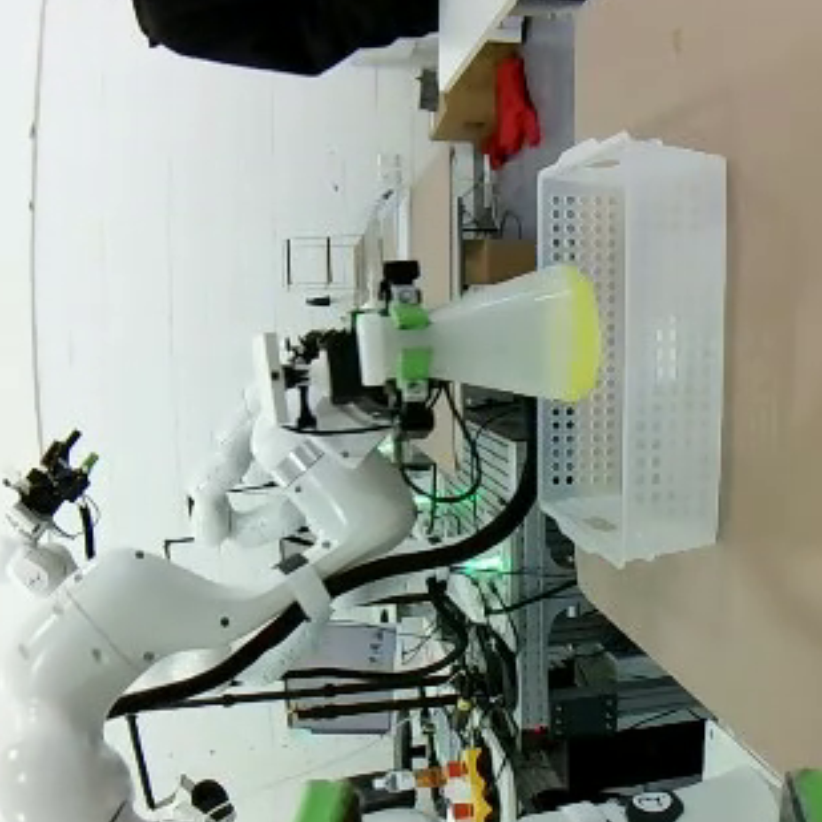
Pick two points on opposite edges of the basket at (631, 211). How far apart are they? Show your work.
Physical size ~ 27.4 cm
Opposite edges: (633, 139), (633, 559)
Size in the image = 559 - 139 = 420 px
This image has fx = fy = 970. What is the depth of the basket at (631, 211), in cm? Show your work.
Depth = focal length * physical size / size in the image = 970 * 27.4 / 420 = 63.3 cm
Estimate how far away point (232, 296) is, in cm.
416.3
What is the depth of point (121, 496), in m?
4.21
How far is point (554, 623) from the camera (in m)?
1.97
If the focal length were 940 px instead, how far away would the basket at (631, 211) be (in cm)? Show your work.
Depth = focal length * physical size / size in the image = 940 * 27.4 / 420 = 61.3 cm
